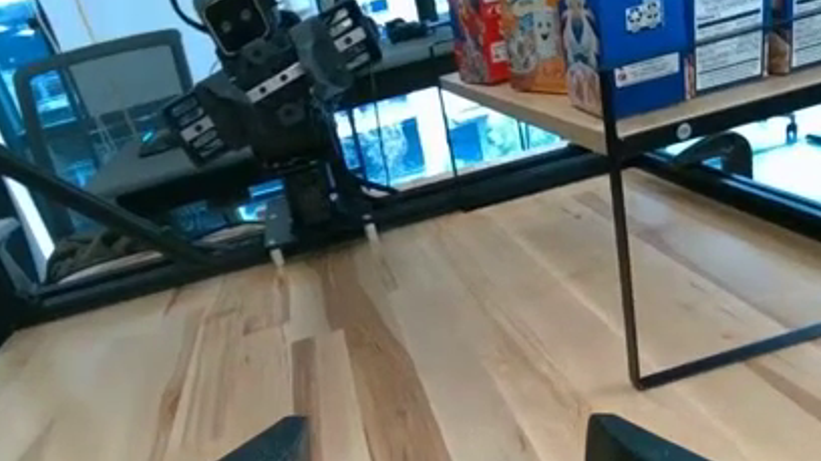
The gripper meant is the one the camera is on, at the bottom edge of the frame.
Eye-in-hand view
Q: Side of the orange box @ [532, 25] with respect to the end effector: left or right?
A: right
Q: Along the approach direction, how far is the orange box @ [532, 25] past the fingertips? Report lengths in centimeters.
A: approx. 39.2 cm
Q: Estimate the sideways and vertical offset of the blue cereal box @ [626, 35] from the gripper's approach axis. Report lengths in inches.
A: right 4.0 in / up 3.1 in
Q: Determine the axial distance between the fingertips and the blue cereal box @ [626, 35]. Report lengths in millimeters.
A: approx. 255 mm
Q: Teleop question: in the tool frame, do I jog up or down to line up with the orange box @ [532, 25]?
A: up
